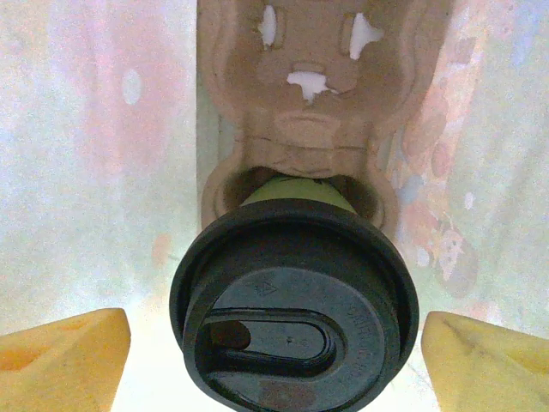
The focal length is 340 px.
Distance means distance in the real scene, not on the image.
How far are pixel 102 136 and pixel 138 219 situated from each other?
0.061m

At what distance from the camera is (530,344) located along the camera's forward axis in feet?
0.239

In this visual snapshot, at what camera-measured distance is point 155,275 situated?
26.0cm

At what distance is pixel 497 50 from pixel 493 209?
98 mm

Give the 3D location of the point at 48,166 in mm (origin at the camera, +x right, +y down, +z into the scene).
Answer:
(-153, -27, 227)

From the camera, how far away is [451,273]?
24.3 cm

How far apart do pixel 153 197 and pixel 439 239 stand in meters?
0.199

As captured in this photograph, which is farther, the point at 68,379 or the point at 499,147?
the point at 499,147

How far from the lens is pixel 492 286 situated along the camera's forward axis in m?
0.245

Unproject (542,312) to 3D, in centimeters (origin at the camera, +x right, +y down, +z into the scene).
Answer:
(20.3, 8.1, 25.2)

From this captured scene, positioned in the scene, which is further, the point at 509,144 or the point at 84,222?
the point at 84,222

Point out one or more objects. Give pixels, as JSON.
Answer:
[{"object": "black lid", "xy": [296, 300]}, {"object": "pulp carrier", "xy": [300, 103]}]

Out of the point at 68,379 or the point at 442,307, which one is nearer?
the point at 68,379

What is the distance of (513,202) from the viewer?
217 mm

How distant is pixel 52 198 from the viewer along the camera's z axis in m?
0.237

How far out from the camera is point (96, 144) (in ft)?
0.716

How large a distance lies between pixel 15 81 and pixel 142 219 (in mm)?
113

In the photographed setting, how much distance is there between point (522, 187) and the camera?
21.3 centimetres
